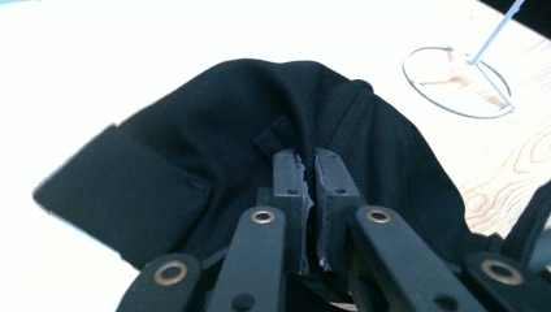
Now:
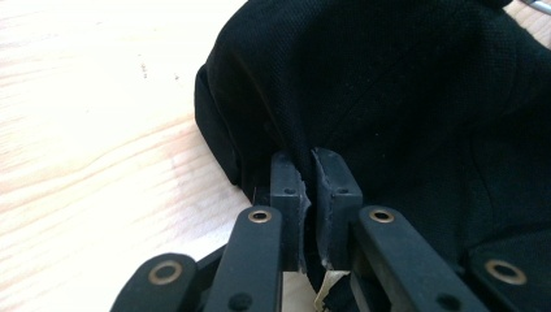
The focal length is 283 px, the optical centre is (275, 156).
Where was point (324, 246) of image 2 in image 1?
on the gripper
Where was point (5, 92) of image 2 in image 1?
out of view
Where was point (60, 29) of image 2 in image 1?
out of view
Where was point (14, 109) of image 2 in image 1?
out of view
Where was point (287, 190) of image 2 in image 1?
on the gripper
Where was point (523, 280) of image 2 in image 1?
on the gripper
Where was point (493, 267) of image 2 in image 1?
on the gripper
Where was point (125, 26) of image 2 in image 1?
[54, 117]
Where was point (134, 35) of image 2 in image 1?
[62, 127]
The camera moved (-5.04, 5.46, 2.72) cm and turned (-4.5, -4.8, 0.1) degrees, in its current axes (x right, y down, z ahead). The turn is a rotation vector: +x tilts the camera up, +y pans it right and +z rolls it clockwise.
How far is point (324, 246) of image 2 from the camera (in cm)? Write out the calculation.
In image 1: it moves with the camera, so can't triangulate
Estimated depth ~ 8.5 cm
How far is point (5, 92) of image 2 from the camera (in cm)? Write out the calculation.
In image 1: out of view, so can't triangulate
Estimated depth ~ 19.5 cm
